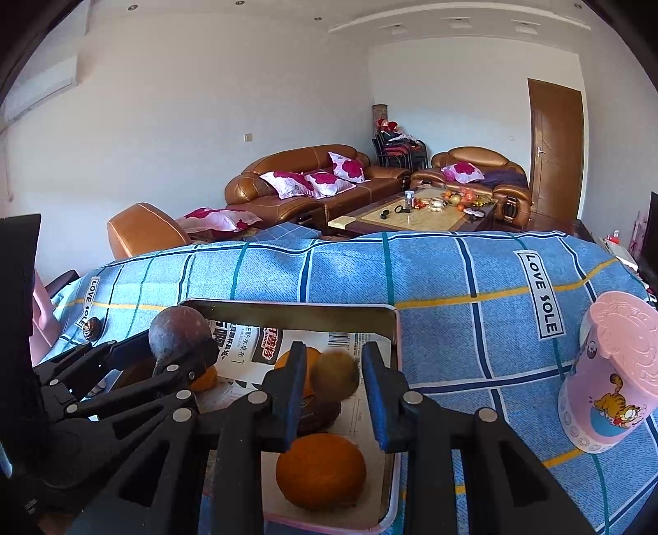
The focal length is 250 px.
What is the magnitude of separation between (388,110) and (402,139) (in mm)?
854

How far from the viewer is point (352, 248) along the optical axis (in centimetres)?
24.7

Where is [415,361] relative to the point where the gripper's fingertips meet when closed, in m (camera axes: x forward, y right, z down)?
(0.058, 0.066, 0.026)

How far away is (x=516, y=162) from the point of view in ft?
8.739

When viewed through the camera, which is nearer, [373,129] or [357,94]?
[357,94]

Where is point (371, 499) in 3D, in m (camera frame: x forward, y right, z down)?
(0.103, 0.022, 0.123)

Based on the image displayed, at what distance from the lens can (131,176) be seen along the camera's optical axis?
1520mm

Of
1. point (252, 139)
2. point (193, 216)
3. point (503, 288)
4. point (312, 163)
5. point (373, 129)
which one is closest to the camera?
point (503, 288)

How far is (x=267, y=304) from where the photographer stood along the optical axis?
0.202 meters

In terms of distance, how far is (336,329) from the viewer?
0.208m

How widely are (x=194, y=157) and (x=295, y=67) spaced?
180.0 cm

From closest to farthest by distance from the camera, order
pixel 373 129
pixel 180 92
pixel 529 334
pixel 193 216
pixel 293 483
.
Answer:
pixel 293 483, pixel 529 334, pixel 193 216, pixel 180 92, pixel 373 129

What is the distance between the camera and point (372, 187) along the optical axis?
2565 mm

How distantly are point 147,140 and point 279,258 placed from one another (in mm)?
2352

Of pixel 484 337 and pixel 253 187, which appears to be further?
pixel 253 187

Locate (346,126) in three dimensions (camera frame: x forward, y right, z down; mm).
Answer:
(3259, 227, -2353)

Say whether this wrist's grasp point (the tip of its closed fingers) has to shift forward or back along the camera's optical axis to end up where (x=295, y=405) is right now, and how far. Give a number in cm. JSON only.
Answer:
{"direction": "back", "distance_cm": 4.9}

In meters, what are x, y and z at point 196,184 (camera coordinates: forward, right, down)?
(2.039, -1.297, -0.946)

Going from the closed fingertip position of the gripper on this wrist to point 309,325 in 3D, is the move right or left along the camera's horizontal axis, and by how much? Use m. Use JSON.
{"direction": "left", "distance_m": 0.020}

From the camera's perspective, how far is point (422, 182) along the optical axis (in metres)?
2.864

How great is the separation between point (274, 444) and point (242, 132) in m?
2.846

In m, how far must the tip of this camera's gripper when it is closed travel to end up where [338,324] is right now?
0.074

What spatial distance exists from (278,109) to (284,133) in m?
0.315

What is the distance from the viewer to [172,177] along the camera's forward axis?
182.8cm

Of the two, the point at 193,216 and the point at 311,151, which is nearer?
the point at 193,216

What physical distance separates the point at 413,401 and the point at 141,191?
2.458 m

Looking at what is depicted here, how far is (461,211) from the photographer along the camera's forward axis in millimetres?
1461
